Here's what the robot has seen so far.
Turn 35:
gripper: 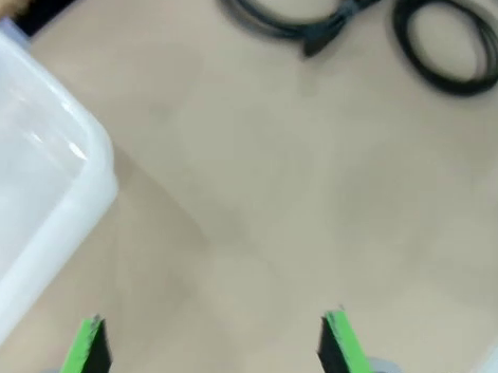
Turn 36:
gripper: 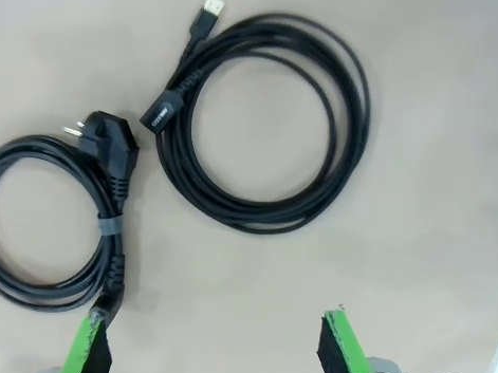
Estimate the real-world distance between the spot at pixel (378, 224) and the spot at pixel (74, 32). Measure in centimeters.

28.7

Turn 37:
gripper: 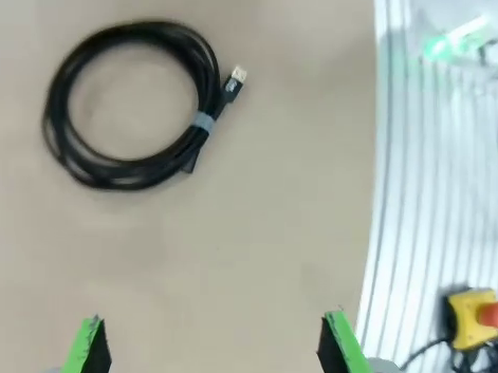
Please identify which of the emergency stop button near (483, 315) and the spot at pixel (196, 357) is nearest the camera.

spot at pixel (196, 357)

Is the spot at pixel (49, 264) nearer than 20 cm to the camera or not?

No

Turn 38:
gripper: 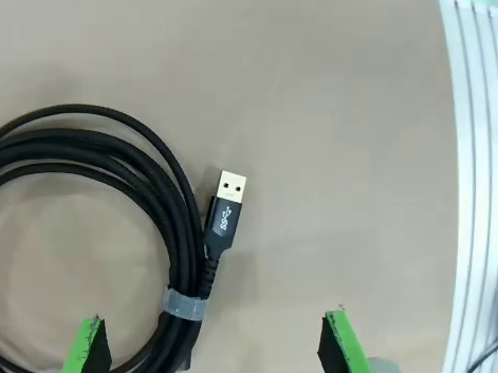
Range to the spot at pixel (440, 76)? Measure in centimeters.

20.4

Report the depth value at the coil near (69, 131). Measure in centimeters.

15.4

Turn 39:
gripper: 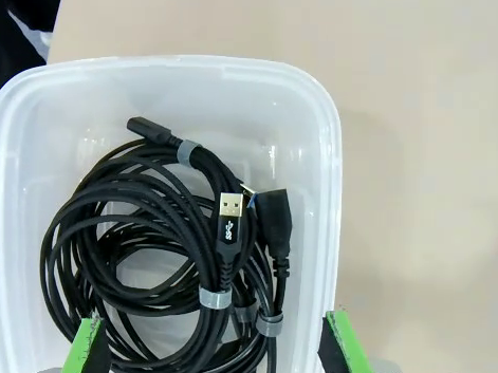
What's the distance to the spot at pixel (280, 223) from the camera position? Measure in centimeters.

25.4

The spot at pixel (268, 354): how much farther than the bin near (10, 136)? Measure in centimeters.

4.2

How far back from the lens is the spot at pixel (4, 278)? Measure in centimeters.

20.9

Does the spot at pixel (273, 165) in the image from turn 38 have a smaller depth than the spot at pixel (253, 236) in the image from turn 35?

Yes

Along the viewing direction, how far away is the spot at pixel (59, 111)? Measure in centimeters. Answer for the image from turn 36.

27.8

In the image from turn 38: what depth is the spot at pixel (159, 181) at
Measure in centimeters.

16.3

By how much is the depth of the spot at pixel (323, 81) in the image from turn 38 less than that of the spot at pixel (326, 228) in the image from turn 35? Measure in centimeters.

15.1

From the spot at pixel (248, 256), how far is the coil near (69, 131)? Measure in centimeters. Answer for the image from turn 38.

10.4

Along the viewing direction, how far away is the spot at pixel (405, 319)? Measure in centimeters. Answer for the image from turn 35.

32.8

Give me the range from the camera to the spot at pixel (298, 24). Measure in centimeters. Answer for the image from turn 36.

27.5

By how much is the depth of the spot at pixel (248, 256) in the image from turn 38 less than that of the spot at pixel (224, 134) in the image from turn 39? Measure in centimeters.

11.1

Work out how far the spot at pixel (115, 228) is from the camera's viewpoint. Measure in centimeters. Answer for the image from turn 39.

27.8

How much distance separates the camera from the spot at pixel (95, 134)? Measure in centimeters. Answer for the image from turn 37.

31.0

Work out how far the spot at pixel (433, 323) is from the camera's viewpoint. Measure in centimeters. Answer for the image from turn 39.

32.1

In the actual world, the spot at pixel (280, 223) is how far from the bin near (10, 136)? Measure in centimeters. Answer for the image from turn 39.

18.6

